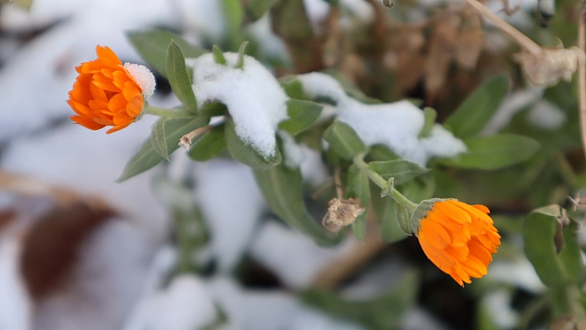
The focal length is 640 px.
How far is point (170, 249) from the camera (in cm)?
39.3
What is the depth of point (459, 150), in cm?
29.0
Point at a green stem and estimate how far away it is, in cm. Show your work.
Location: (383, 184)
Opposite edges: (354, 157), (414, 211)
Size in pixels = sqrt((414 - 354)^2 + (211 - 157)^2) = 81 px
Real size: about 3.1 cm
Depth = focal length * real size / size in pixels = 640 * 3.1 / 81 = 24.5 cm
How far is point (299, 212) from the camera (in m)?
0.280
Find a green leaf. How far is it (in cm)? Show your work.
Location: (494, 152)
Opposite edges: (439, 161), (539, 144)
Size in pixels = sqrt((539 - 439)^2 + (161 - 144)^2) = 101 px
Real size: about 4.6 cm
Depth = focal length * real size / size in pixels = 640 * 4.6 / 101 = 29.1 cm
